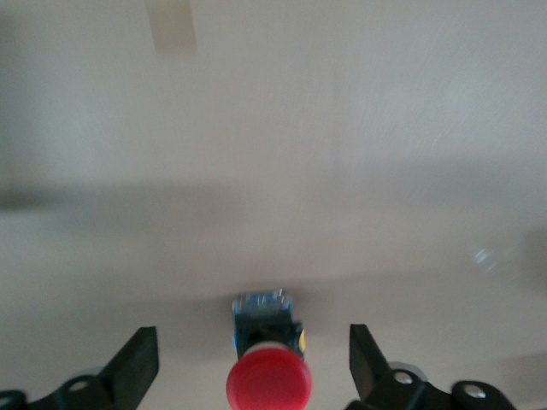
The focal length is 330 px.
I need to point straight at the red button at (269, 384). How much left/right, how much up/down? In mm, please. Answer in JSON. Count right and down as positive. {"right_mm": 8, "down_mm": 13}
